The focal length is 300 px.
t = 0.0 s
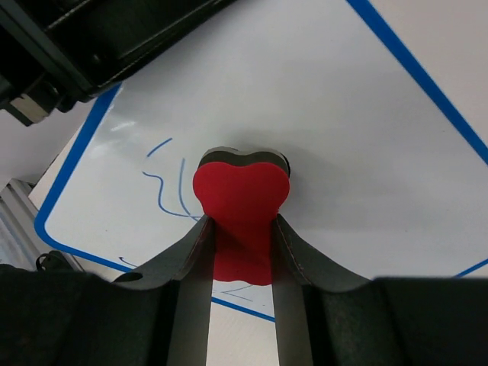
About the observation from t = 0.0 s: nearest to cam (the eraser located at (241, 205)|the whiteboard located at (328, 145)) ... The eraser
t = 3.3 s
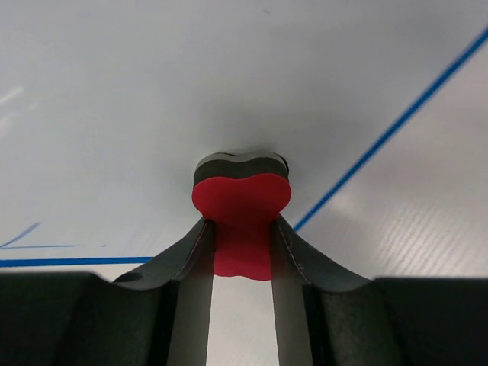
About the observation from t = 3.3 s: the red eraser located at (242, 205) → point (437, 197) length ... 12.7 cm
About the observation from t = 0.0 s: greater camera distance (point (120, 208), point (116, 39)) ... Point (120, 208)
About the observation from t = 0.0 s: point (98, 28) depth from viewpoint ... 9.8 cm
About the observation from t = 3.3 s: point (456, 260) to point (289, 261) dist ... 14.0 cm
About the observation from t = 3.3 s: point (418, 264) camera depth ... 17.9 cm
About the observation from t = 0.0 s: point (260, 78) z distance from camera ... 13.4 cm
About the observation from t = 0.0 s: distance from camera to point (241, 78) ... 13.3 cm
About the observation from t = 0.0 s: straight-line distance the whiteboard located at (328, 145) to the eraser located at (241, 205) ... 5.9 cm
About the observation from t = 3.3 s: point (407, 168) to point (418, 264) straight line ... 5.9 cm
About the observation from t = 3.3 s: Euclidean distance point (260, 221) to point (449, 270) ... 12.5 cm
